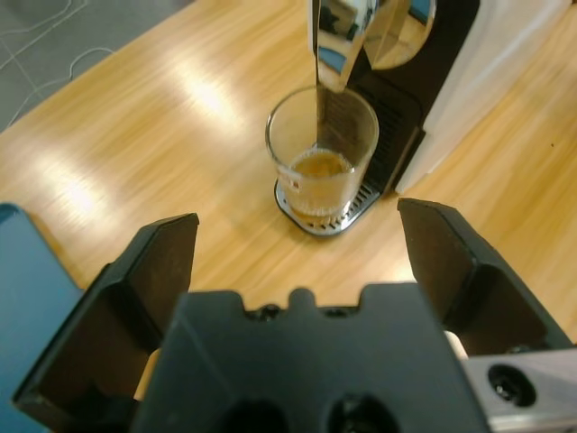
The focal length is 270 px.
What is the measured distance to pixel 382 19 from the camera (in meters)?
0.114

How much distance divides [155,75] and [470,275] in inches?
16.43

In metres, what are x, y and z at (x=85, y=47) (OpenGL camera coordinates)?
(-1.185, 1.055, -1.474)

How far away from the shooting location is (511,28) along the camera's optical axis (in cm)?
12.8

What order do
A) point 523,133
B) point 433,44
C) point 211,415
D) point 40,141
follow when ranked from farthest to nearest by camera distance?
1. point 40,141
2. point 523,133
3. point 433,44
4. point 211,415

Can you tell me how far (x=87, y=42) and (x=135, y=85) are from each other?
175.8 cm

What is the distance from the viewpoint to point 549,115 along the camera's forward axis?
0.292 m

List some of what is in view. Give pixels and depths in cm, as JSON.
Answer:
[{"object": "spout", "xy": [332, 45], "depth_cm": 12.9}, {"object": "coffee", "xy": [317, 168], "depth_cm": 24.9}]

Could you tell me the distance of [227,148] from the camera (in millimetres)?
302

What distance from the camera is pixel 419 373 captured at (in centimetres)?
4.3

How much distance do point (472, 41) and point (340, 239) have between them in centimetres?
17.3

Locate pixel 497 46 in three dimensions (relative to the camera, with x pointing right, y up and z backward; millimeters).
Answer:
(101, 94, -131)

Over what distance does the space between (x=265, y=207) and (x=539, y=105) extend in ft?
1.086

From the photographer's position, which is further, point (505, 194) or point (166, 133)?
point (166, 133)

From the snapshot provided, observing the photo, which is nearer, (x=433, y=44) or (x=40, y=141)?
(x=433, y=44)

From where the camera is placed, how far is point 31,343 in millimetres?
240

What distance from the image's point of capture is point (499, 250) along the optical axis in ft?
0.805

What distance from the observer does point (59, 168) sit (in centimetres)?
30.5
